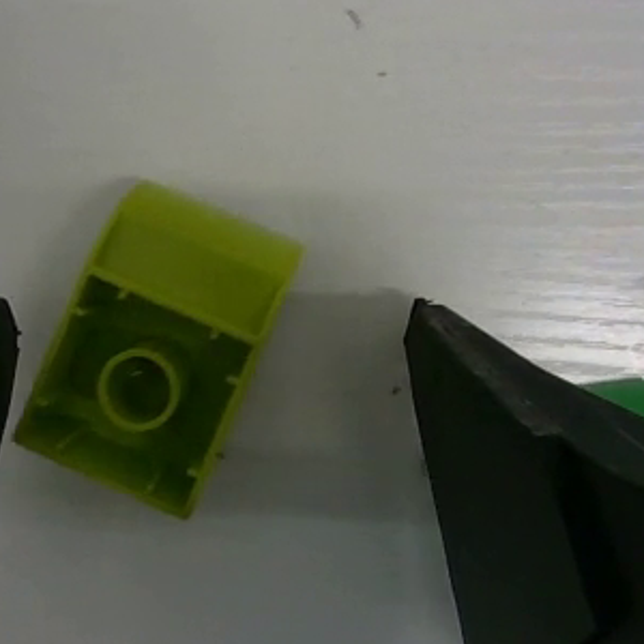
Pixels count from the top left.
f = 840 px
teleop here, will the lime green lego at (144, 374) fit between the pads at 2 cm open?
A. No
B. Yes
A
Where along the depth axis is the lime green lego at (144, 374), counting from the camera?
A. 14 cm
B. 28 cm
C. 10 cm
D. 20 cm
A
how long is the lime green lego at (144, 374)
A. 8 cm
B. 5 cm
B
